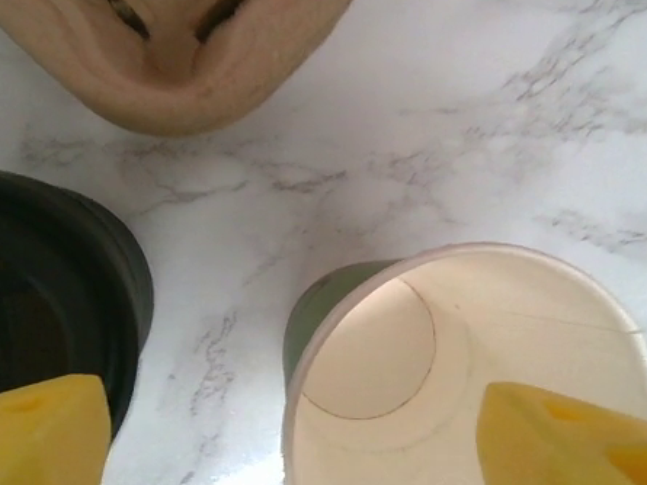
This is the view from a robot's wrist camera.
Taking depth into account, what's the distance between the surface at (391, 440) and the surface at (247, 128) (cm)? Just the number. 13.2
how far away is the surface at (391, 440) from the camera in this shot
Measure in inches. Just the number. 8.6
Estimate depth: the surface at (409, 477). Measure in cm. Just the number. 18.6
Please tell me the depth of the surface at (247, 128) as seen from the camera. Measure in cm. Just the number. 22.3
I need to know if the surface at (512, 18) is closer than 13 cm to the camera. No
